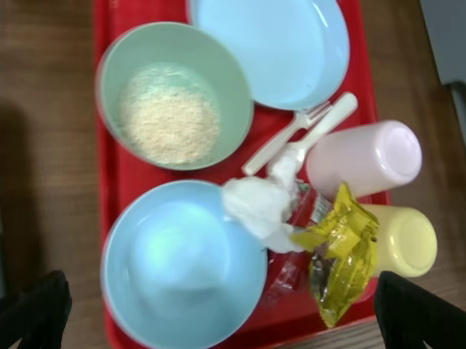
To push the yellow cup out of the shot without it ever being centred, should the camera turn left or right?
left

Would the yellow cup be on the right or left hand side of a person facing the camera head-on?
left

